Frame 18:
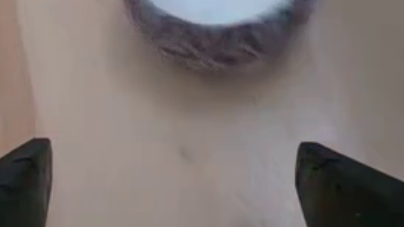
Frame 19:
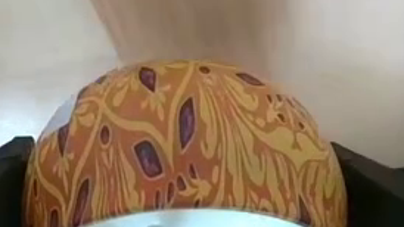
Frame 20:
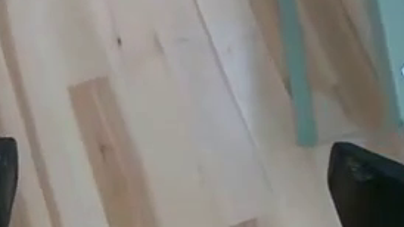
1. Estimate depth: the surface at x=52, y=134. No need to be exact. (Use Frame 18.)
15 cm.
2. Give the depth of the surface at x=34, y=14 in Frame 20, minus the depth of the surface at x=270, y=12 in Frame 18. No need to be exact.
27 cm.
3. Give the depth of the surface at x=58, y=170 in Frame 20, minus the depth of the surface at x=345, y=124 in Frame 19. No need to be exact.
24 cm.
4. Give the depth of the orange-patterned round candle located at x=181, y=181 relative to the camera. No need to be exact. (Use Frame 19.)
7 cm.
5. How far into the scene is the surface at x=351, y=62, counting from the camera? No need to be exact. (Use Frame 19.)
13 cm.
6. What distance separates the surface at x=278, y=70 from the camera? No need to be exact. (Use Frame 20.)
42 cm.
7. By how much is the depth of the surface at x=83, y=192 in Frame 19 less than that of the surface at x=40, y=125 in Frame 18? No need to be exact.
8 cm.
